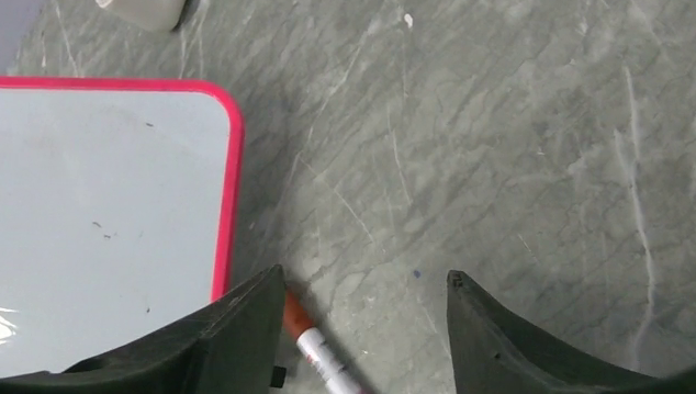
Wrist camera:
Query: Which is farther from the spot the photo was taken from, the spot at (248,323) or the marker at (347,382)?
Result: the marker at (347,382)
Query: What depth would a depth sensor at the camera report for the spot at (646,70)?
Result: 150 millimetres
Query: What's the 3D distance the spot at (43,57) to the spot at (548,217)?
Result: 573 millimetres
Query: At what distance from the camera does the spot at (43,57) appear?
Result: 542 millimetres
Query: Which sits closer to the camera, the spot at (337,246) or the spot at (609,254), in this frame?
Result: the spot at (609,254)
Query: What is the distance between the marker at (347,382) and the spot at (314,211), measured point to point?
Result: 80 millimetres
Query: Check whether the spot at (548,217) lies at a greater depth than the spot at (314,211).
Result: no
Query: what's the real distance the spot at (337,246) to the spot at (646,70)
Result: 137 millimetres
